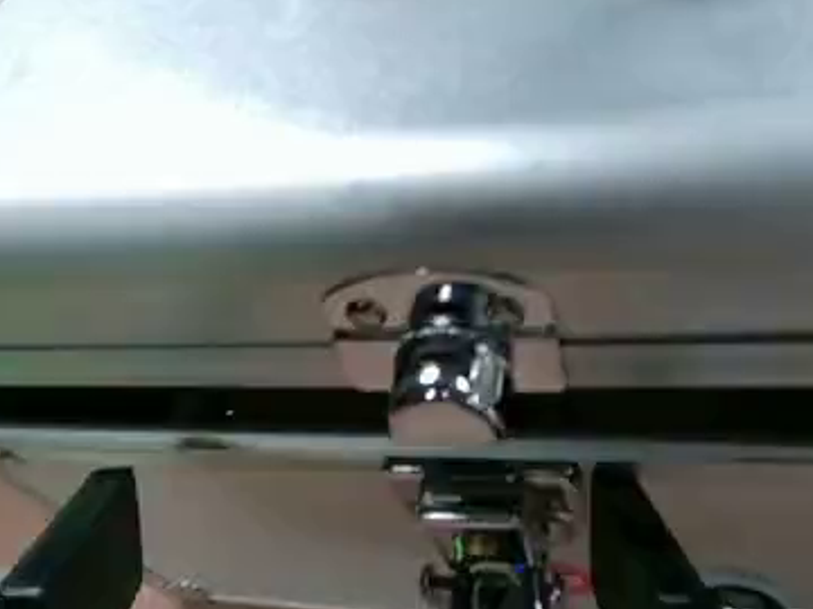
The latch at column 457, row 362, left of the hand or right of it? Right
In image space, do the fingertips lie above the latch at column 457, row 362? No
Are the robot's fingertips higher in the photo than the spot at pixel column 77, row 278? No
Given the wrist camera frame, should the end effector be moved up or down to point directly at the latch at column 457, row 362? Up
